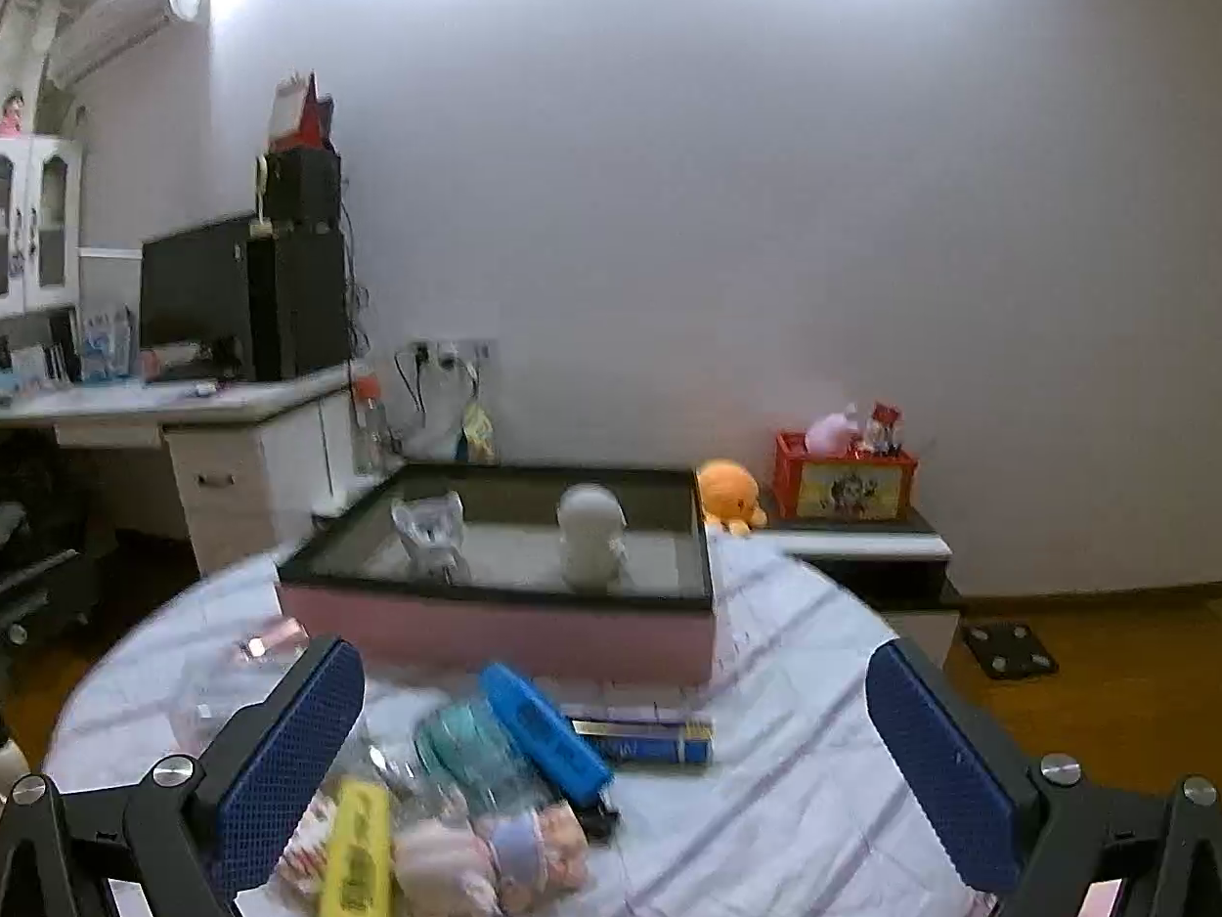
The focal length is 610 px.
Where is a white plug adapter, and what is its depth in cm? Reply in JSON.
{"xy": [430, 532], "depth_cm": 46.1}
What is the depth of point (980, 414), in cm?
145.4
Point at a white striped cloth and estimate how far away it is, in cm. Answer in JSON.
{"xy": [721, 879], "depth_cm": 20.4}
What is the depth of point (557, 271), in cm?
146.4
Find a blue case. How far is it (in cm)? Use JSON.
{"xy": [545, 732], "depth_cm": 26.5}
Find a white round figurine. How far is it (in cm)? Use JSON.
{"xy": [591, 537], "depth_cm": 43.9}
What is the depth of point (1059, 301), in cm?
132.6
